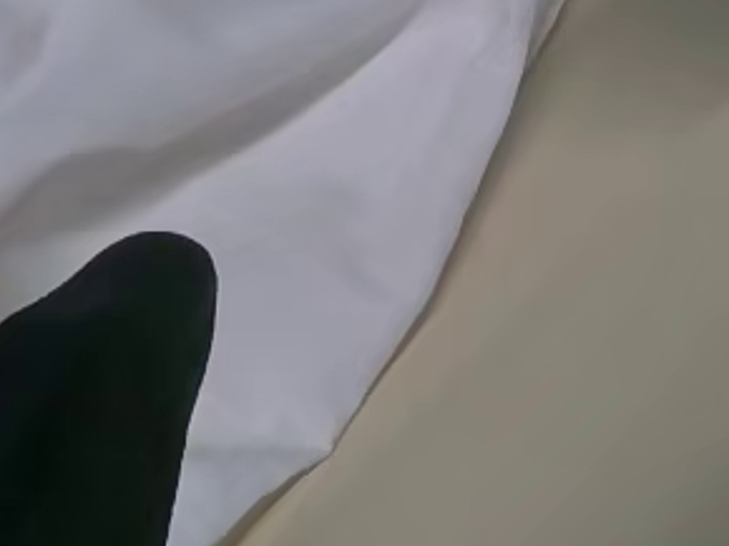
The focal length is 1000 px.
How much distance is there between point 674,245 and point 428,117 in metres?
0.074

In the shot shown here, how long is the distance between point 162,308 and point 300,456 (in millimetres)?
132

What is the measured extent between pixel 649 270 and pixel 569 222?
0.93 inches

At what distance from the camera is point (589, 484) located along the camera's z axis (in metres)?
0.201

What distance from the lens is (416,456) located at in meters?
0.213

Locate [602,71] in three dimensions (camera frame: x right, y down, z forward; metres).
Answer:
(0.065, -0.055, 0.262)

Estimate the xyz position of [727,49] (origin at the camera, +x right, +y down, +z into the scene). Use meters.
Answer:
(0.098, -0.061, 0.257)

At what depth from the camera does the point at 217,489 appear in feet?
0.714

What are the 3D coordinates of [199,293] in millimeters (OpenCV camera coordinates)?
(-16, 2, 100)

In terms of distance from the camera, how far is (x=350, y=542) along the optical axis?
206 millimetres

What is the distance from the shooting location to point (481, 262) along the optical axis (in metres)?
0.237

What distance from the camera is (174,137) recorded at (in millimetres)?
270

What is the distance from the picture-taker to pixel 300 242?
247 millimetres

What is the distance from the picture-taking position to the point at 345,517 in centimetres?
20.9

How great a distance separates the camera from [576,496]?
200mm

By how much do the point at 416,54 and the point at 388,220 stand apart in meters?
0.055

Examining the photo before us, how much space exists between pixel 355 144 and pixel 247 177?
1.15 inches
